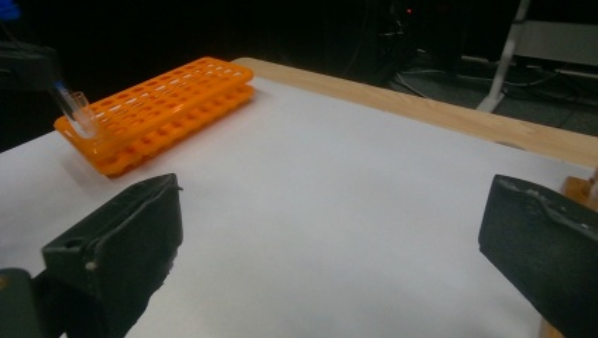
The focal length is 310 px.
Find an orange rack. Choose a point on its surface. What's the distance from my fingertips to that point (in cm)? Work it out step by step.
Where the fingertips would meet: at (322, 192), depth ~ 11.2 cm
Orange rack: at (172, 104), depth ~ 39.2 cm
Ahead = object depth - fingertip depth = 39.2 - 11.2 = 28.0 cm
Right of the fingertips ~ -16.9 cm
Down from the fingertips ~ -9.1 cm
Total distance = sqrt(ahead**2 + right**2 + down**2) = sqrt(28.0**2 + (-16.9)**2 + (-9.1)**2) = 33.9 cm
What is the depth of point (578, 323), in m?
0.062
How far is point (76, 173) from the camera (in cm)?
37.3
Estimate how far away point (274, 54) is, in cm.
163.0
